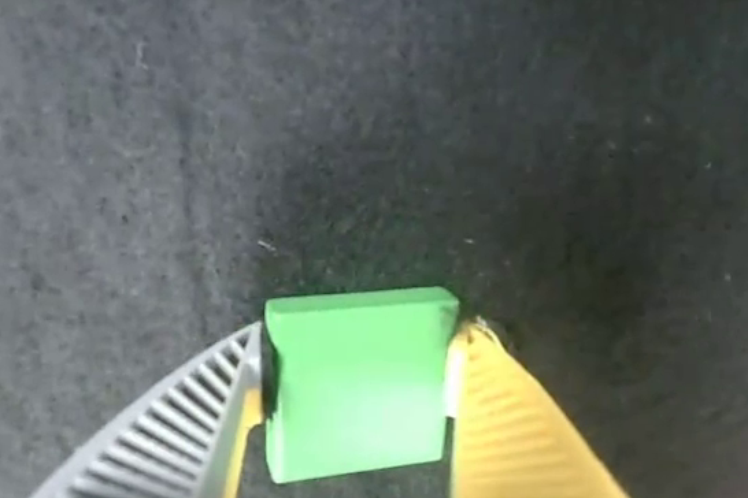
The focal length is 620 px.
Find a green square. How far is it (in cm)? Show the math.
Position in the image: (359, 381)
Opposite edges: (270, 390), (444, 379)
Size in pixels = √((444 - 270)² + (390 - 379)²) = 174 px
Real size ≈ 3.5 cm
Distance = focal length · real size / size in pixels = 620 · 3.5 / 174 = 12.5 cm
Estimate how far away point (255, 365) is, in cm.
11.1
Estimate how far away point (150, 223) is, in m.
0.130
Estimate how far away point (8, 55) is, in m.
0.120
